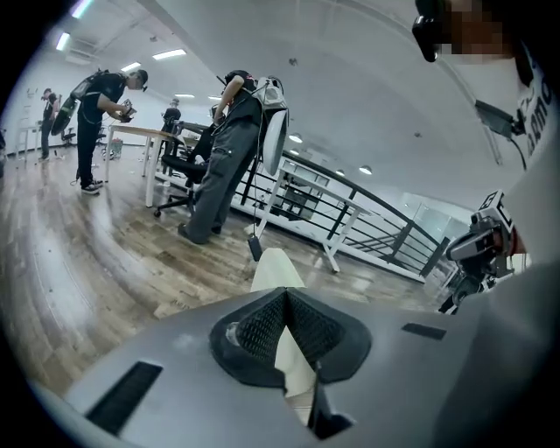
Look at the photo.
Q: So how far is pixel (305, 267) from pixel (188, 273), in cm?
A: ~101.8 cm.
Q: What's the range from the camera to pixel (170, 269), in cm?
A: ~64.3 cm.
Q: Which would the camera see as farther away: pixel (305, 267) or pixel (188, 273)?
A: Pixel (305, 267).
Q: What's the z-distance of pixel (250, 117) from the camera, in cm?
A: ~70.5 cm.
